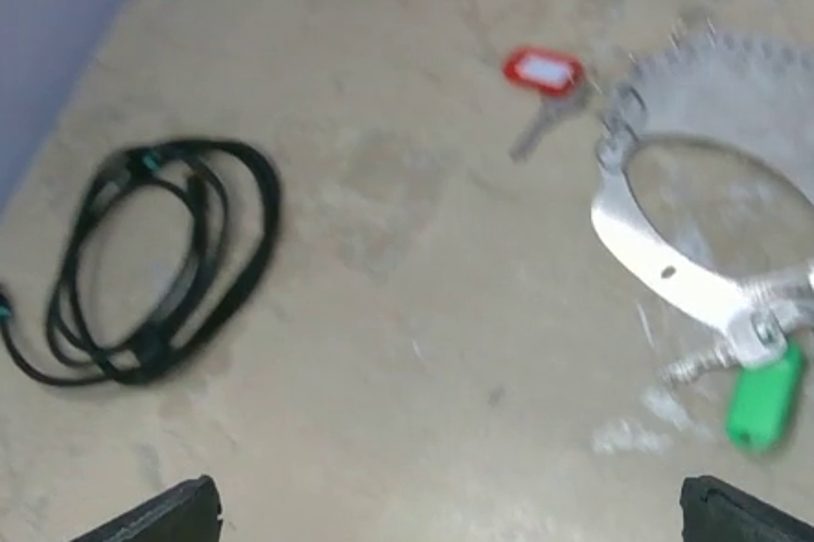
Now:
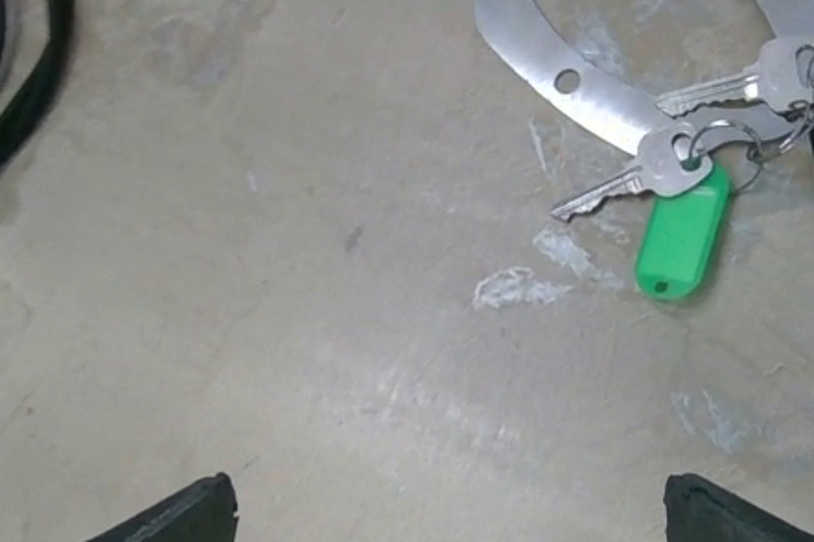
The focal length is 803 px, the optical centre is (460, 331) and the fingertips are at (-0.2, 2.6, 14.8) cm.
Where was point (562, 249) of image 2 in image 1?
[665, 407]
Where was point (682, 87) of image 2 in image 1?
[759, 274]
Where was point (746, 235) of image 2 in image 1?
out of view
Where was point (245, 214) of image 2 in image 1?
[410, 373]
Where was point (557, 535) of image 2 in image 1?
out of view
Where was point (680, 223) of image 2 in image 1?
[761, 387]
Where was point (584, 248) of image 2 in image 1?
[682, 406]
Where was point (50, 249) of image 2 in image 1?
[254, 397]
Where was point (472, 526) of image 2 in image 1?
out of view
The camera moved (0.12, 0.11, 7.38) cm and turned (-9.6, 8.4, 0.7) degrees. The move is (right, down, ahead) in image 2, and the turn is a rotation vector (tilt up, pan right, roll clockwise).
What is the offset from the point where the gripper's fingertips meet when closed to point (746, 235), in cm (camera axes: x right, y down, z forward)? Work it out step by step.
Match in image 1: out of view, so can't triangulate
Depth ≈ 24.8 cm
Right of the camera = (x - centre x) · depth / focal length = (746 - 460) · 24.8 / 803 = 8.8 cm
Down from the camera = (y - centre y) · depth / focal length = (235 - 331) · 24.8 / 803 = -3.0 cm
Offset = (right, down, depth) - fingertips = (8.8, -3.0, 24.8) - (-0.2, 2.6, 14.8) = (9.0, -5.6, 10.0) cm
Would the fingertips close on that exact spot? no
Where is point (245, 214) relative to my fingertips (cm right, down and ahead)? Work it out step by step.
Match in image 1: (410, 373)
Lens distortion: small
Corrected for the turn = (410, 373) rotated by (9.6, -8.4, -0.7) degrees = (289, 239)
Disparity in x = 289 - 245 = 44 px
Pixels from centre = 289 - 460 = -171 px
Depth = (focal length · move right - pixels from centre · move ahead) / disparity = (803 · 0.12 - (-171) · 7.38) / 44 = (96.36 - (-1261.98)) / 44 = 1358.34 / 44 = 30.9 cm
Right of the camera = (x - centre x) · depth / focal length = (245 - 460) · 30.9 / 803 = -8.3 cm
Down from the camera = (y - centre y) · depth / focal length = (214 - 331) · 30.9 / 803 = -4.5 cm
Offset = (right, down, depth) - fingertips = (-8.3, -4.5, 30.9) - (-0.2, 2.6, 14.8) = (-8.1, -7.1, 16.1) cm
Would the fingertips close on that exact spot? no
